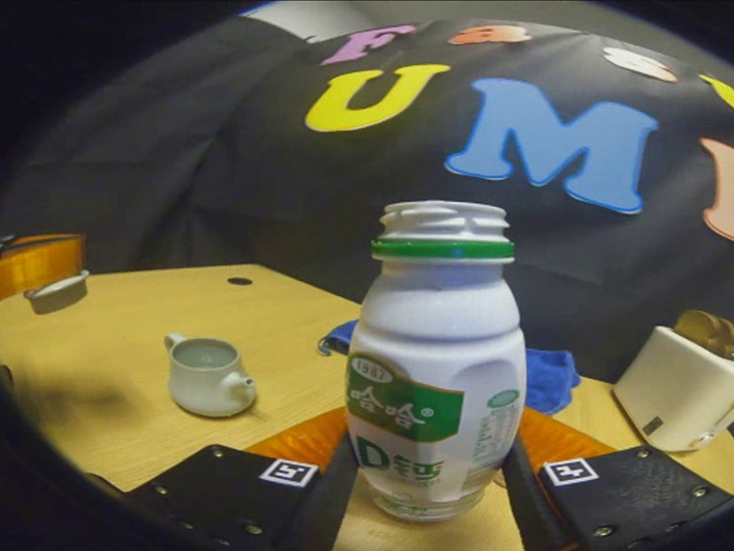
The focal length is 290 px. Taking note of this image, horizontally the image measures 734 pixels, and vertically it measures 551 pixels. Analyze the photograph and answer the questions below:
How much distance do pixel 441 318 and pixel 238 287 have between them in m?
0.573

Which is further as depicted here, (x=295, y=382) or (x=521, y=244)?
(x=521, y=244)

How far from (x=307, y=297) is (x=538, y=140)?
0.567 m

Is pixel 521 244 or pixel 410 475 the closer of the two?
pixel 410 475

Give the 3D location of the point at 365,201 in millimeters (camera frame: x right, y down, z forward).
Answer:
(-8, -170, 558)

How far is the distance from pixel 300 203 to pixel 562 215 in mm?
567

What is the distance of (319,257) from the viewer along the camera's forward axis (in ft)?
2.104

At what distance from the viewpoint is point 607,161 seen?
0.308m

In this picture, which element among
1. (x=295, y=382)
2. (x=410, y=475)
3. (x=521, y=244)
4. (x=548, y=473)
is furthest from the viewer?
(x=521, y=244)

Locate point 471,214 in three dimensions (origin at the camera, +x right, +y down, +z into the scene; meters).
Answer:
(0.029, -0.020, 0.076)

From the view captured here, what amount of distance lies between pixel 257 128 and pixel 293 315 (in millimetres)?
608

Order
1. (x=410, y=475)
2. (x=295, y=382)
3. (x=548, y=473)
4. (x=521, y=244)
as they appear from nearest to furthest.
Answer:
(x=548, y=473) < (x=410, y=475) < (x=295, y=382) < (x=521, y=244)

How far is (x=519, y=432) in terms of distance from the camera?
89 millimetres

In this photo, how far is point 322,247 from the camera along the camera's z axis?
2.072 ft

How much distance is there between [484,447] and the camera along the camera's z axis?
0.073 meters

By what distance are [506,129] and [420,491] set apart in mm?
562

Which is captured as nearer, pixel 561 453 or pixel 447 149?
pixel 561 453

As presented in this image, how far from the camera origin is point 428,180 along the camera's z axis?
48.4 cm

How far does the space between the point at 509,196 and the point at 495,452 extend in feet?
1.472

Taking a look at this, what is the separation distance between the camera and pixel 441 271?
74 mm

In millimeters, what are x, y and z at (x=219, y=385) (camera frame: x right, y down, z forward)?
(-124, 93, 187)

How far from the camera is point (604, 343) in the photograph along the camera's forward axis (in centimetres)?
33.8

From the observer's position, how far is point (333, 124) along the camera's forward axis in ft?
1.932
